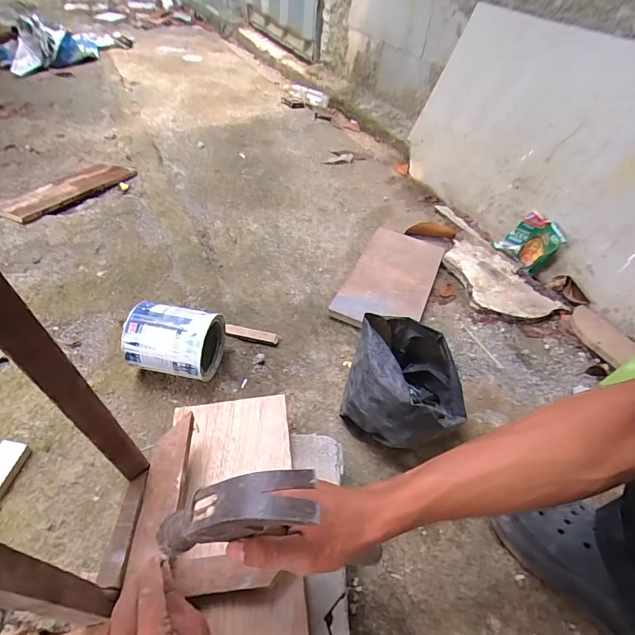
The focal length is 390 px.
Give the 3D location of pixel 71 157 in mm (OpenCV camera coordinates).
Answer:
(-741, -483, 1191)

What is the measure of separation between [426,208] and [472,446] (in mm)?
931

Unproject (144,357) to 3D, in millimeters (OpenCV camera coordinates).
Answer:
(-266, 62, 607)

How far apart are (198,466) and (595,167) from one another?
40.41 inches

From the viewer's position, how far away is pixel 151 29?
2.178 m

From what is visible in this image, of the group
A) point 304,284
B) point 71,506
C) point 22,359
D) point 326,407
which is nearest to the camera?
point 22,359

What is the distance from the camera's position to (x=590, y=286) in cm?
87.6

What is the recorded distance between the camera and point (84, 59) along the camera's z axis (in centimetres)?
164.4

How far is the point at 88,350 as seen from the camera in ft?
2.298

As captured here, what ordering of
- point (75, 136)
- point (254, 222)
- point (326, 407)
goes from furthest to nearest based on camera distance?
point (75, 136) → point (254, 222) → point (326, 407)

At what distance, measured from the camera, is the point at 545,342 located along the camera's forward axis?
31.71 inches

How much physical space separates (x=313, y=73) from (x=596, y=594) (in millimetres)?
1897

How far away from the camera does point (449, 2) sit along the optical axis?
1429mm

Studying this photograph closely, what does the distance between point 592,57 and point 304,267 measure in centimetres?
82.9

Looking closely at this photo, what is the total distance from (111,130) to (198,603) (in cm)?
139.5

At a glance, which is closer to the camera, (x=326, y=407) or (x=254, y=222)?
(x=326, y=407)

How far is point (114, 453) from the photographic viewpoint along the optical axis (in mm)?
369

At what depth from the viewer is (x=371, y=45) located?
66.89 inches

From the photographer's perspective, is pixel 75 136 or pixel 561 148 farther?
pixel 75 136

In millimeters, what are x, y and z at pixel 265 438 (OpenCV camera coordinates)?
(-65, 153, 498)

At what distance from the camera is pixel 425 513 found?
0.329 m

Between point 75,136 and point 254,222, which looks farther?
point 75,136

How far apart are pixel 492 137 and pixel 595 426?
1.047 m
